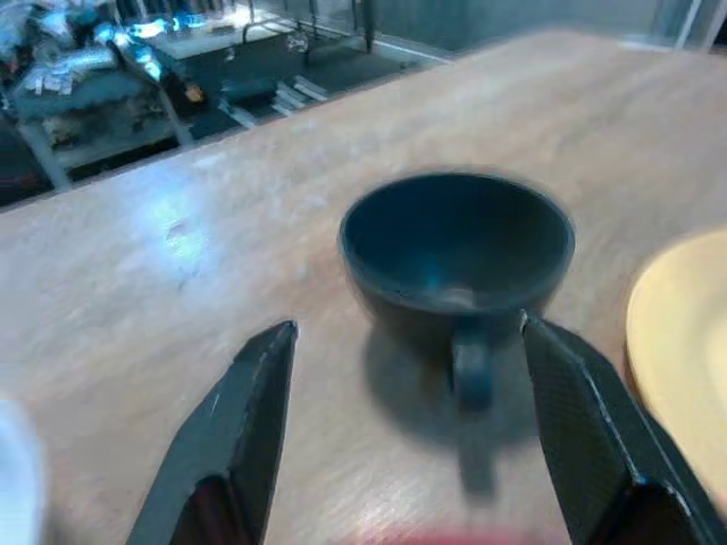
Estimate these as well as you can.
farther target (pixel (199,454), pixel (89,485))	Pixel (89,485).
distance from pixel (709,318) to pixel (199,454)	21.8 cm.
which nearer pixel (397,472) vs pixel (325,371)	Pixel (397,472).
